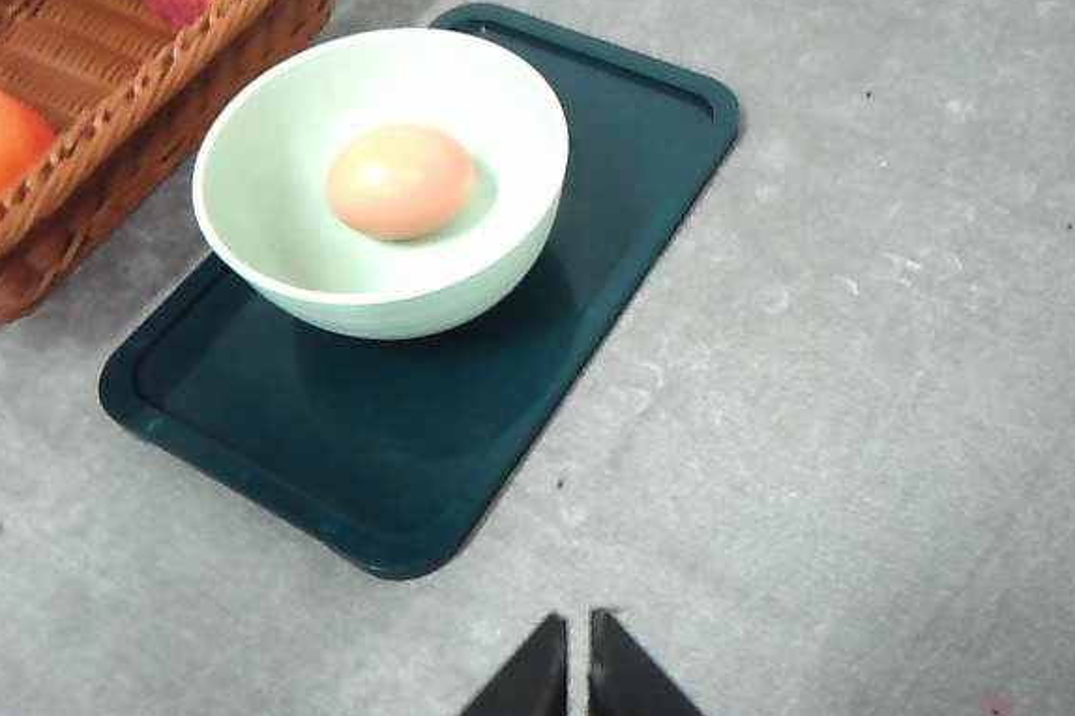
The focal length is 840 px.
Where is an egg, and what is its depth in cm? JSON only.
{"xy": [399, 180], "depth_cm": 32.9}
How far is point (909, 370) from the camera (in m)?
0.325
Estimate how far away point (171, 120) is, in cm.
36.6
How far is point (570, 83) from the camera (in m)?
0.401
